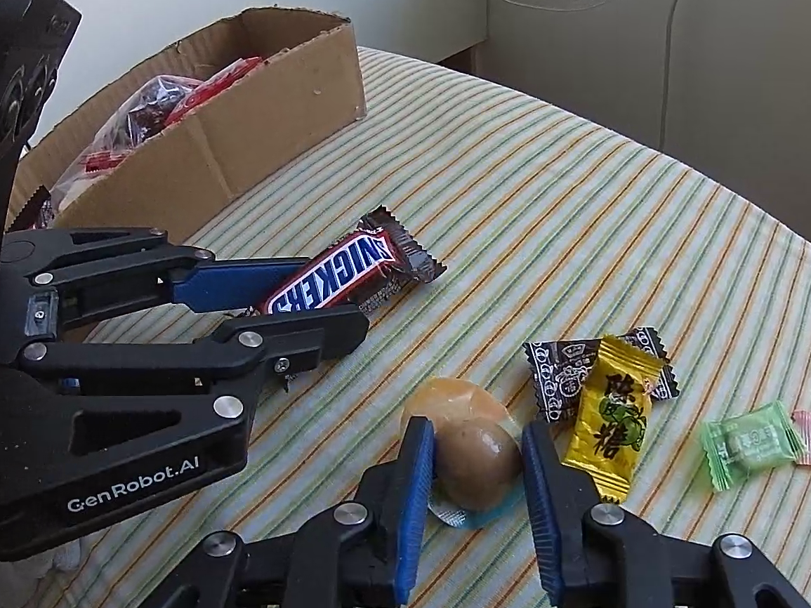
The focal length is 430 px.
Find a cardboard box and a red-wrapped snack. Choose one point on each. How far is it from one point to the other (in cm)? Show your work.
Cardboard box: at (182, 175), depth: about 15.8 cm
Red-wrapped snack: at (378, 260), depth: about 14.8 cm
Difference in the image plane: about 11.0 cm
Depth difference = 15.8 - 14.8 = 1.0 cm
Distance = sqrt(difference in the image plane^2 + depth difference^2) = sqrt(11.0^2 + 1.0^2) = 11.0 cm
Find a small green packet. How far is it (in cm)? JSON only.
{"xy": [744, 444], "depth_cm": 12.1}
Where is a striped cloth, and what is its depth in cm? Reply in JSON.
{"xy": [565, 229], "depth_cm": 17.9}
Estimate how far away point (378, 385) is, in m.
0.144
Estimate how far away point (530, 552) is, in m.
0.114
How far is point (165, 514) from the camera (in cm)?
11.3
